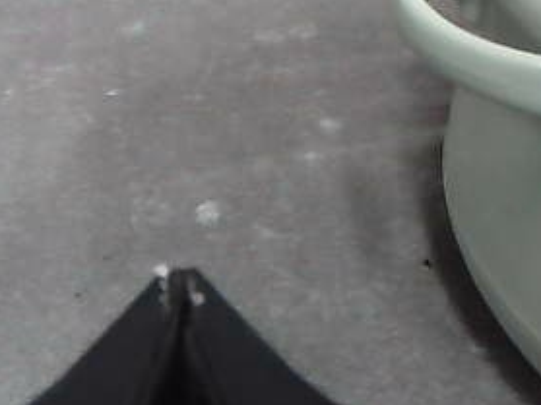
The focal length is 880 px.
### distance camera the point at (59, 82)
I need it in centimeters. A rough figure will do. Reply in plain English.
The distance from the camera to the point at (59, 82) is 41 cm.

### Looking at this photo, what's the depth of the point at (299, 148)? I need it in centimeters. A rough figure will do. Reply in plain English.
Along the camera's viewing axis, the point at (299, 148) is 37 cm out.

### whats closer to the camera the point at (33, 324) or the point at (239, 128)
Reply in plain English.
In the comparison between the point at (33, 324) and the point at (239, 128), the closer to the camera is the point at (33, 324).

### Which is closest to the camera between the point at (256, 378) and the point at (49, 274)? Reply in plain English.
Comparing how far the point at (256, 378) and the point at (49, 274) are from the camera, the nearer is the point at (256, 378).

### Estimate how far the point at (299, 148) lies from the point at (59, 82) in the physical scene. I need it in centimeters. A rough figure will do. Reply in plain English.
The distance from the point at (59, 82) to the point at (299, 148) is 12 cm.

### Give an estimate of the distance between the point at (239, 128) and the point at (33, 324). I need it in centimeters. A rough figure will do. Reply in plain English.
The Euclidean distance from the point at (239, 128) to the point at (33, 324) measures 13 cm.

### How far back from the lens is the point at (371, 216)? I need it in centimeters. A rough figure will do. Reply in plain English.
The distance from the camera to the point at (371, 216) is 33 cm.

